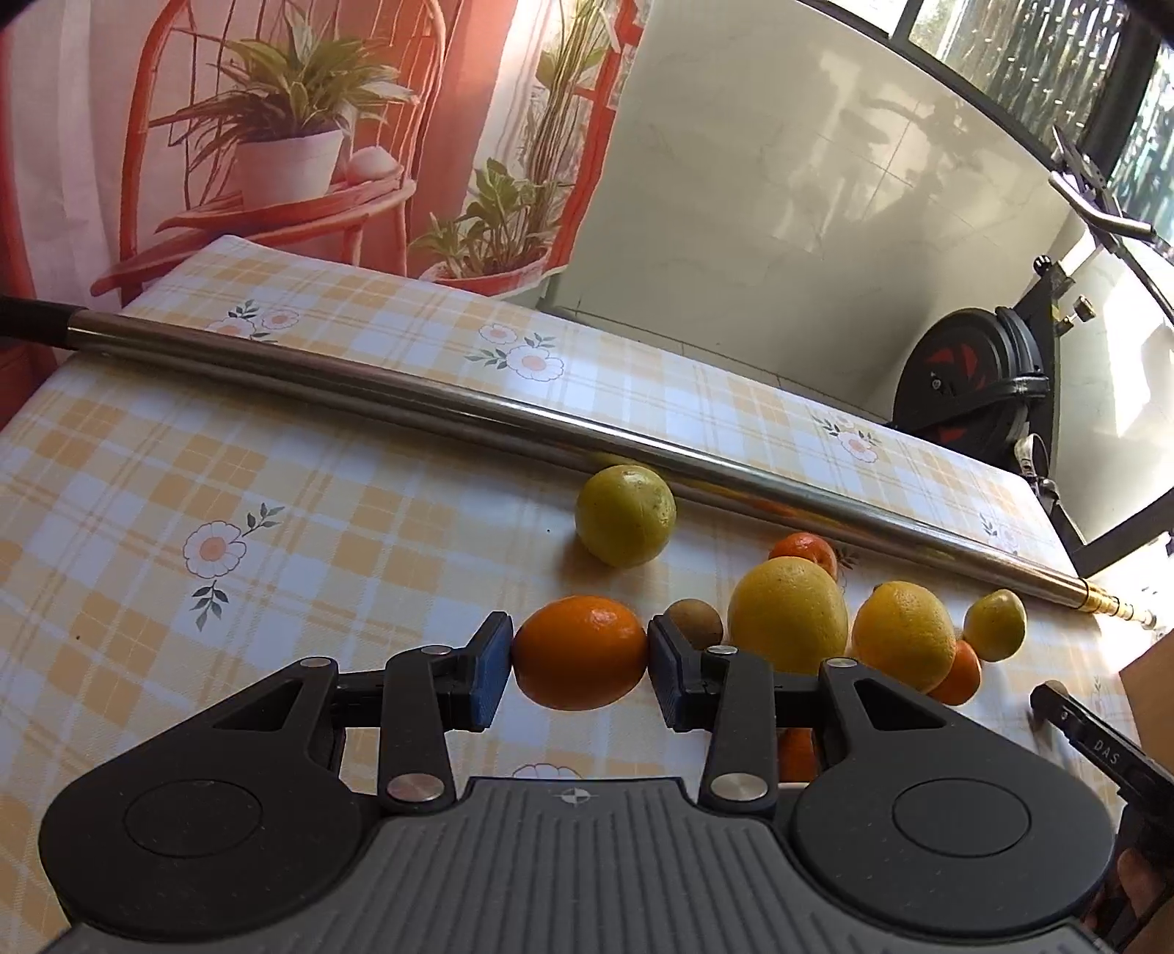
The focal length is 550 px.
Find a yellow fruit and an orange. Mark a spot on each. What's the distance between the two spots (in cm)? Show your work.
Yellow fruit: pixel (789, 614), depth ~ 21.0 cm
Orange: pixel (580, 654), depth ~ 12.4 cm
Offset across the image ~ 8.7 cm
Depth offset = 21.0 - 12.4 = 8.6 cm
Distance = sqrt(offset across the image**2 + depth offset**2) = sqrt(8.7**2 + 8.6**2) = 12.2 cm
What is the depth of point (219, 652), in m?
0.18
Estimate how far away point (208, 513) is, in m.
0.21
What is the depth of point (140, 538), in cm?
19.4
